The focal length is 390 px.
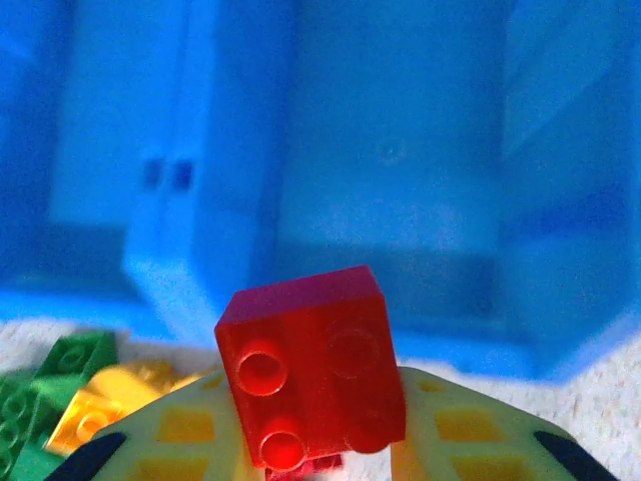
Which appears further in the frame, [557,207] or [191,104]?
[557,207]

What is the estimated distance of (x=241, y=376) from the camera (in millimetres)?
70

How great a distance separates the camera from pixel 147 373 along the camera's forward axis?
0.209 m

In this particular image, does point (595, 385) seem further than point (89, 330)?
No

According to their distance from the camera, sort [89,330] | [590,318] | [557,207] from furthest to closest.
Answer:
[89,330]
[557,207]
[590,318]

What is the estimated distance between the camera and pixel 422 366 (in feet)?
0.722

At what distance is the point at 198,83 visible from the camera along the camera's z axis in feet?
0.421

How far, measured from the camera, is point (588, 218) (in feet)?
0.425

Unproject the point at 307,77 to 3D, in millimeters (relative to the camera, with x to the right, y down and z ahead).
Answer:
(-9, -101, 238)

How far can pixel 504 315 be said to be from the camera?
0.653 ft

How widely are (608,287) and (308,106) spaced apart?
0.180m

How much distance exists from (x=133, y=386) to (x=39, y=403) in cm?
6.2

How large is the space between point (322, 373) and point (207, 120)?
0.096m

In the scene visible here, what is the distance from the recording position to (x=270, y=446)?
0.204 feet

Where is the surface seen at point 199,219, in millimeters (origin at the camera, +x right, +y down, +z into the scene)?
(-41, -8, 131)

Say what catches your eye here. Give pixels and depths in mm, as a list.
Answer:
- red brick (310, 366): 71 mm
- bins (401, 151): 228 mm

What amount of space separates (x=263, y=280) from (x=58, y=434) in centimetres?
13.3

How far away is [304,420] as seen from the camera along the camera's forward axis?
0.073m
